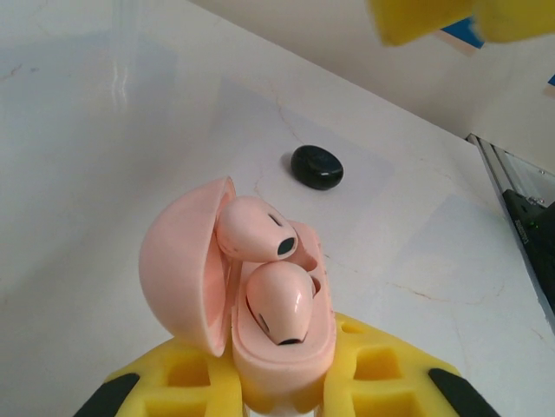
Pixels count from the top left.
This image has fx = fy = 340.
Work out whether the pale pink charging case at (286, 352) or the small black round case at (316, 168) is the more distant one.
the small black round case
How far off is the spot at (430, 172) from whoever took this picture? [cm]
42.6 centimetres
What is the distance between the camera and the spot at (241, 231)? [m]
0.065 metres
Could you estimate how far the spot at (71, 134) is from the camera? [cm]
24.1 centimetres
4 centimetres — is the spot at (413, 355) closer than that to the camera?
no
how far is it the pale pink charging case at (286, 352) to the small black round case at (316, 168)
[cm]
24.3 centimetres
